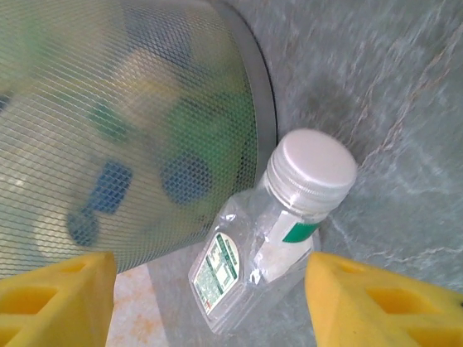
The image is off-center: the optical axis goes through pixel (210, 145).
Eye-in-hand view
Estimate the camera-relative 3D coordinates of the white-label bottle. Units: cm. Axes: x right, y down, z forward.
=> (2.9, 5.1, 17.9)
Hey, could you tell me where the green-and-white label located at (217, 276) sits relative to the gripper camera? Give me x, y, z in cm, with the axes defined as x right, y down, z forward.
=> (0.4, 8.4, 20.7)
